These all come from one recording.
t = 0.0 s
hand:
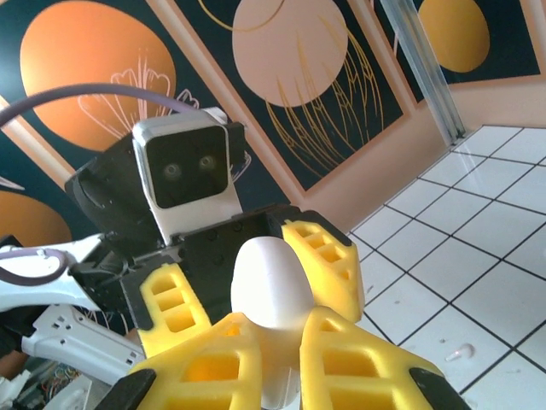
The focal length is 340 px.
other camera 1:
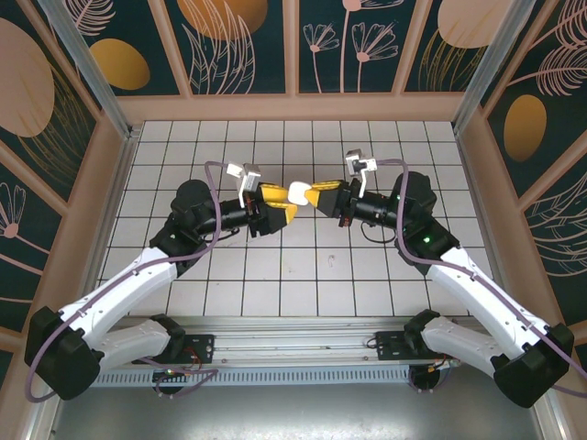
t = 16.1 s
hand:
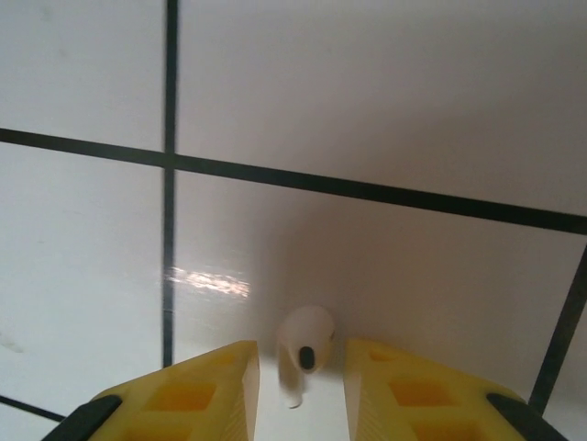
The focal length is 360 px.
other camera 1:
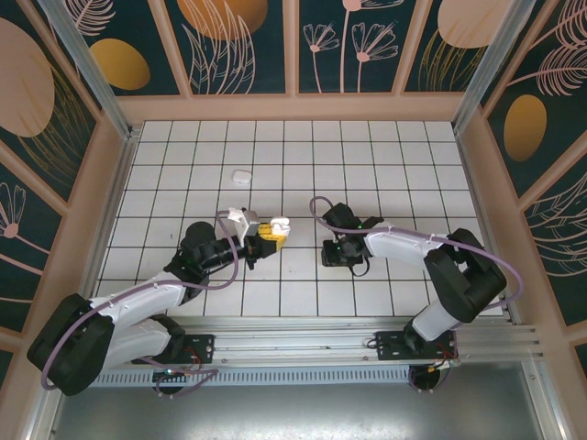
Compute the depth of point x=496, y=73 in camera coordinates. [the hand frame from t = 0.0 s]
Around 65.9 cm.
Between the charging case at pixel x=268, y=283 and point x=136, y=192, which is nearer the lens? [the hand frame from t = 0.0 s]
The charging case at pixel x=268, y=283.
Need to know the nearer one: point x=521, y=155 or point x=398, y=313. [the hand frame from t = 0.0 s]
Point x=398, y=313.
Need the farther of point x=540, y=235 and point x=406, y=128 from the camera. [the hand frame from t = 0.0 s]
Point x=406, y=128.
